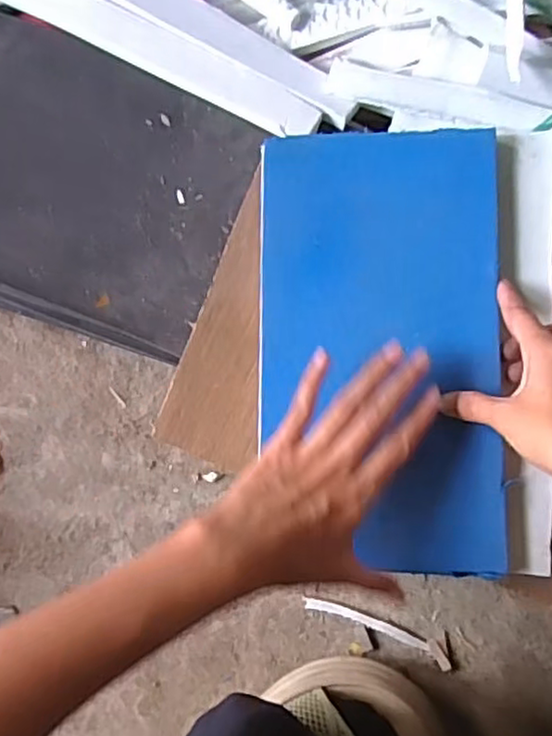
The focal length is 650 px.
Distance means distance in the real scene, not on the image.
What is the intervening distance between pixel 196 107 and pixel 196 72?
0.081 ft

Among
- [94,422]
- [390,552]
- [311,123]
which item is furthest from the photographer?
[94,422]

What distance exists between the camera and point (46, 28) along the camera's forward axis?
0.51 m

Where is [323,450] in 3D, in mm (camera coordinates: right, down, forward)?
(27, 48, 377)

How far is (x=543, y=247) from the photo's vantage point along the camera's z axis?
439mm

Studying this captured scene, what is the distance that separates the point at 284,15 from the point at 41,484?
1.338ft

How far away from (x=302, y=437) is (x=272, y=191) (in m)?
0.17

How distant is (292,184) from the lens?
1.442ft

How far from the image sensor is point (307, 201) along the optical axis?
1.442ft

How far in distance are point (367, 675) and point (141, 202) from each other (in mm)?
381

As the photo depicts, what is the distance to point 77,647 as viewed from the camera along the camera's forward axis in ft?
0.91

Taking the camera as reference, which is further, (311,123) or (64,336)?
(64,336)

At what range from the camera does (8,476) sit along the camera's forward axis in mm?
519

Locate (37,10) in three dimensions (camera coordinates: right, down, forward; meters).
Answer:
(-0.188, -0.281, 0.512)

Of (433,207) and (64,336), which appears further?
(64,336)

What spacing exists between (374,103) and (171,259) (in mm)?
183

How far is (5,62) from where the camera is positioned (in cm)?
50.8

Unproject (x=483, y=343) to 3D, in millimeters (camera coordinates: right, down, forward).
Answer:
(130, -15, 419)

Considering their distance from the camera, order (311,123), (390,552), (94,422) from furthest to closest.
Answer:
(94,422)
(311,123)
(390,552)

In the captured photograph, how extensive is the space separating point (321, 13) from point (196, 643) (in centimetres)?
48.8

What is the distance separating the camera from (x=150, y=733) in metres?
0.49

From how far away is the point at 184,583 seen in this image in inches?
12.26
